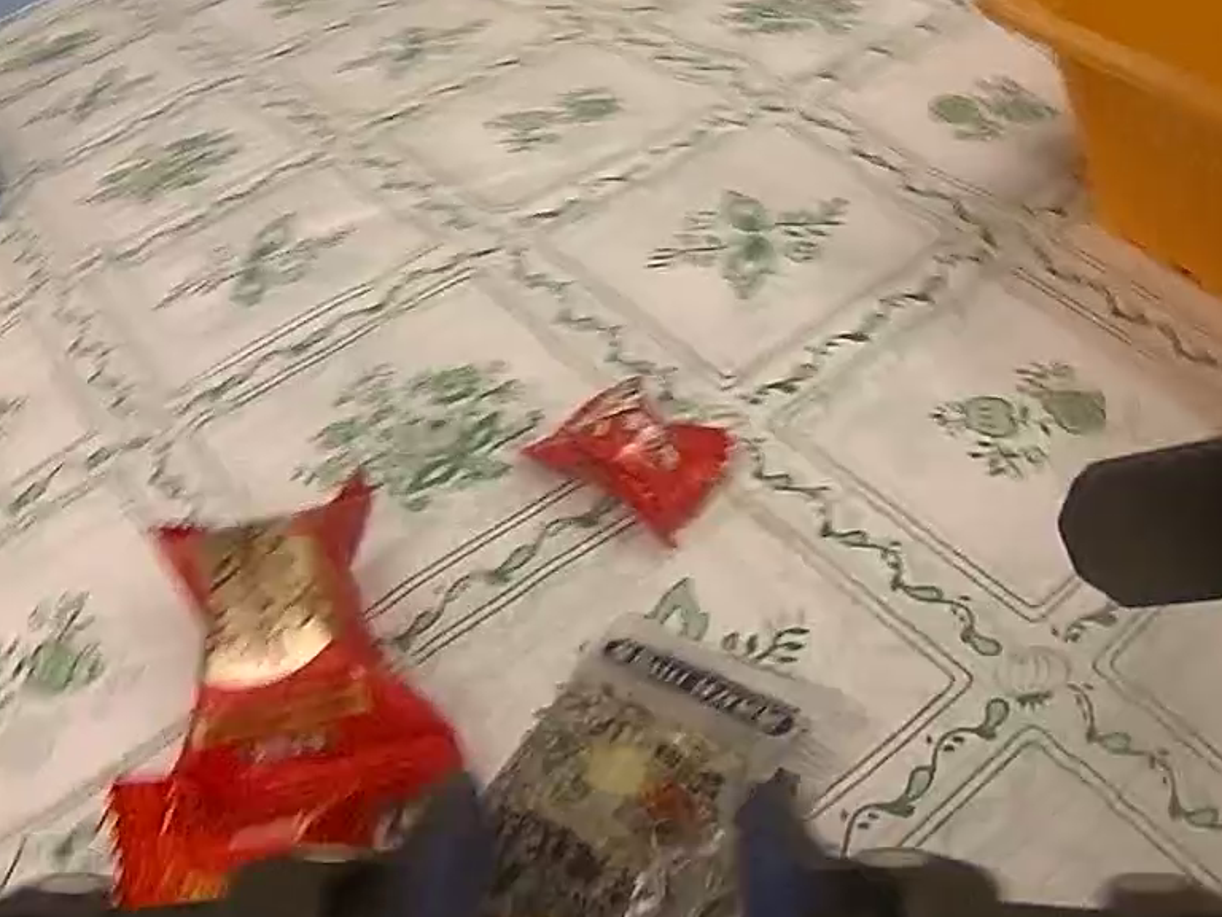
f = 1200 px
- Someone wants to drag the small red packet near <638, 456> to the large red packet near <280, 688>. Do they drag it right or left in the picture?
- Left
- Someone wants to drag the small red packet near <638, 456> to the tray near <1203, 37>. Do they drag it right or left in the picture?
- Right
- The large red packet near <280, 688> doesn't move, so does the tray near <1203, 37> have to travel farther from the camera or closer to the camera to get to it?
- Closer
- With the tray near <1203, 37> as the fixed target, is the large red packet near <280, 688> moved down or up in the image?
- Up
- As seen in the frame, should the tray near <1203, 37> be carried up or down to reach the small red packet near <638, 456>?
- Down
